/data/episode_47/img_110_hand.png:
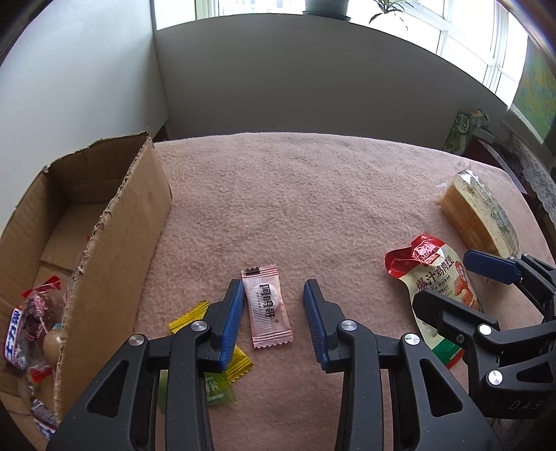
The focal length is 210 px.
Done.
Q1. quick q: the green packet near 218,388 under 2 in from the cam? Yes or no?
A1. no

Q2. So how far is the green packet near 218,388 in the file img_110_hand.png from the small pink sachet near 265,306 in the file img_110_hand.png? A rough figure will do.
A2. roughly 2 in

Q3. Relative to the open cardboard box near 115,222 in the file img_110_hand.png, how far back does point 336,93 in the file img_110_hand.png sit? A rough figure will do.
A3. roughly 18 in

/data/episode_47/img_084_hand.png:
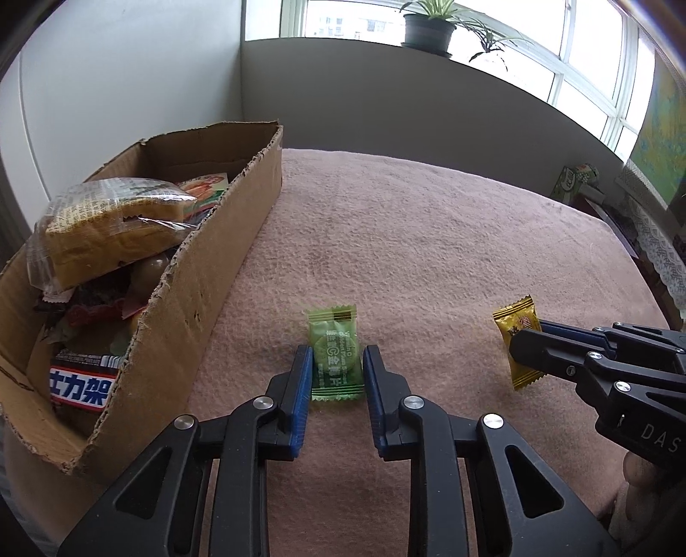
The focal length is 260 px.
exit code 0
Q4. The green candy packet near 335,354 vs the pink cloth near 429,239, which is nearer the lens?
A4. the green candy packet

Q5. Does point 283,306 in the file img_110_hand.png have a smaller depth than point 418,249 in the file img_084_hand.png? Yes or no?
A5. yes

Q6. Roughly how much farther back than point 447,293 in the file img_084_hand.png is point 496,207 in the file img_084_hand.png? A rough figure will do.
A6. roughly 4 in

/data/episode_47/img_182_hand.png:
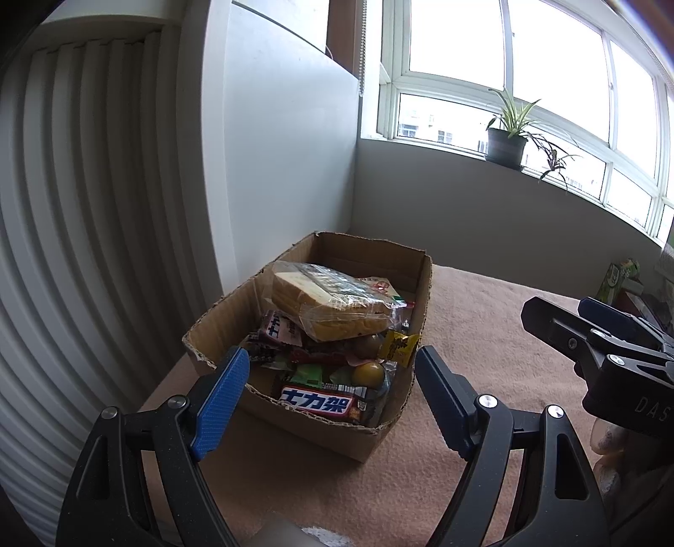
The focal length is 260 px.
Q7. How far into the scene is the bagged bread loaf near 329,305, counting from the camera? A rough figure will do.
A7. roughly 7 in

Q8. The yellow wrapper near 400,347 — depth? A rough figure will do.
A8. roughly 8 in

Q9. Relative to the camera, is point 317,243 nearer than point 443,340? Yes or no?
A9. no

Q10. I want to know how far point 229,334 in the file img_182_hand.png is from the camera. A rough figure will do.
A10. roughly 9 in

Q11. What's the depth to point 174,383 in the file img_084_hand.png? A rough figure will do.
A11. roughly 3 in

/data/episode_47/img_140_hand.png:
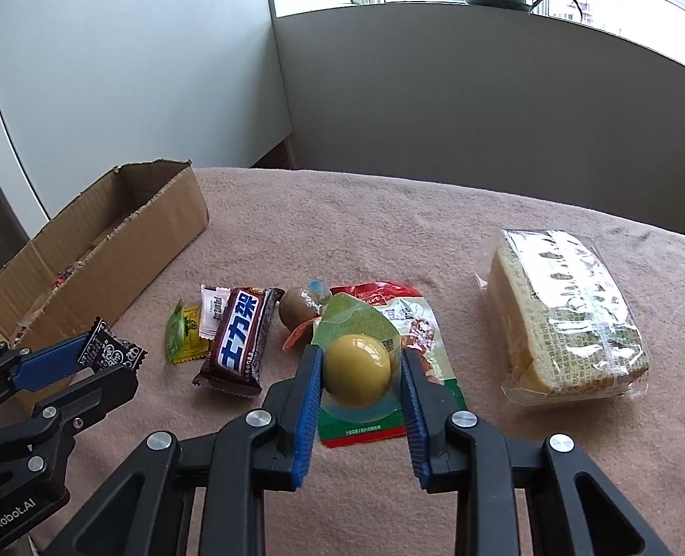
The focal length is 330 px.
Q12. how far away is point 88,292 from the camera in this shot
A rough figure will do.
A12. roughly 7 in

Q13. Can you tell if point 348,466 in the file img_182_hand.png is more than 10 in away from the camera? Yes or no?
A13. no

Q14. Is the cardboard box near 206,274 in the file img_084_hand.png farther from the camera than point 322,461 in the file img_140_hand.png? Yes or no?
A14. no

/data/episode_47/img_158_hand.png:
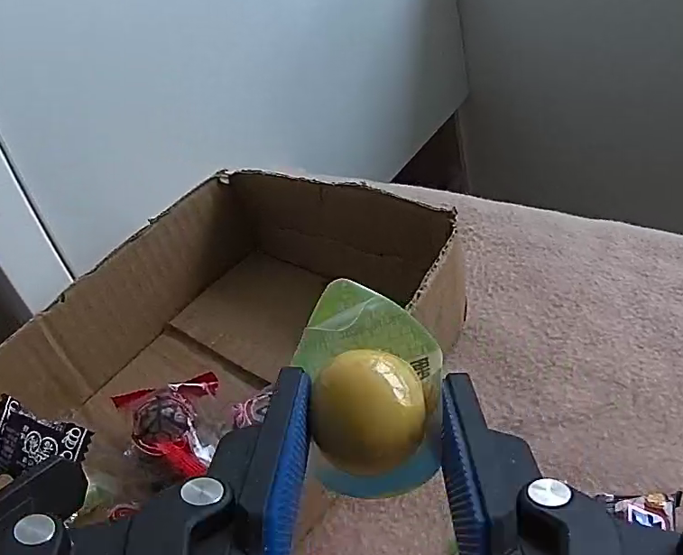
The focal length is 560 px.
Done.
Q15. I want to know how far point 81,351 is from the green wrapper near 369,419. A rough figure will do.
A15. roughly 9 in

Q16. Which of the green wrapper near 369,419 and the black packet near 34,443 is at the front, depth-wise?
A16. the green wrapper

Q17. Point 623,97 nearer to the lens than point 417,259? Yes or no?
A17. no

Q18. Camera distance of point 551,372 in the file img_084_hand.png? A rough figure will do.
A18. roughly 3 in

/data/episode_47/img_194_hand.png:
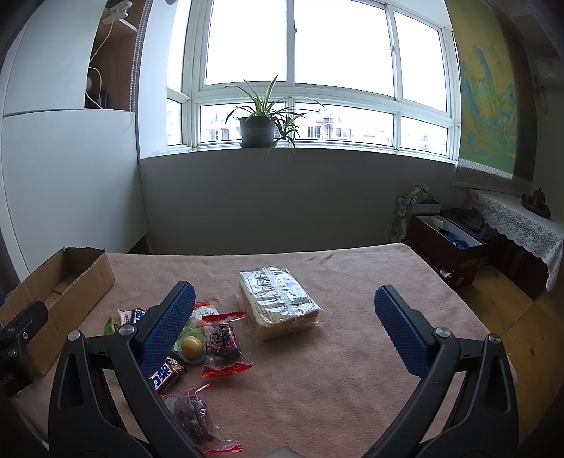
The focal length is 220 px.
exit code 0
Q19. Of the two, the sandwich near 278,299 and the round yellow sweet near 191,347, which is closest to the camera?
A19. the round yellow sweet

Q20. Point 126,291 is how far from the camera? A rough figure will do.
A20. roughly 11 in

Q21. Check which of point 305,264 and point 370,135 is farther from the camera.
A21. point 370,135

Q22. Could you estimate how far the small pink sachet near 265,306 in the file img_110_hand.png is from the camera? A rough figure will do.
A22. roughly 5 in

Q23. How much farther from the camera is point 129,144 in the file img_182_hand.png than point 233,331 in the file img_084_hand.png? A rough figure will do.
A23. 3 in

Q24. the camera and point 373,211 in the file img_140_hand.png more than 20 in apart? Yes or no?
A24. no

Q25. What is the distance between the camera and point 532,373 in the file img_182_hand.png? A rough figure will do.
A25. roughly 9 in

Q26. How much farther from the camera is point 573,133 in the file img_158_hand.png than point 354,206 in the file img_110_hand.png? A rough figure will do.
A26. 22 in

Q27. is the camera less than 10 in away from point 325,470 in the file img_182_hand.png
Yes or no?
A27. yes

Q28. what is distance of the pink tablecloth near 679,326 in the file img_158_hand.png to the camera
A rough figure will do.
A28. roughly 9 in

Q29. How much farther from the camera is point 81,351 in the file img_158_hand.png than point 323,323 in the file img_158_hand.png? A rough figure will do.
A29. roughly 6 in

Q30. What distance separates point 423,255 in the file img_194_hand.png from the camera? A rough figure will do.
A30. roughly 28 in

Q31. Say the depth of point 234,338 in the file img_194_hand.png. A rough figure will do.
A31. roughly 8 in

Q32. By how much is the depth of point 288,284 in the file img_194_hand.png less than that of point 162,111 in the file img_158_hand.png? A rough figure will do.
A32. 3 in

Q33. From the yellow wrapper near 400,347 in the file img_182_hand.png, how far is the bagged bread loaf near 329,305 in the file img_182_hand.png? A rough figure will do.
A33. roughly 3 in

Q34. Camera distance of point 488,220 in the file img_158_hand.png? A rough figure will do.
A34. roughly 13 in

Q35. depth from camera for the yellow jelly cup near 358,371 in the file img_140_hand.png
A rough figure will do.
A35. roughly 4 in

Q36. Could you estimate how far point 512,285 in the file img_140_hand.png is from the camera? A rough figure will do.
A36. roughly 6 in

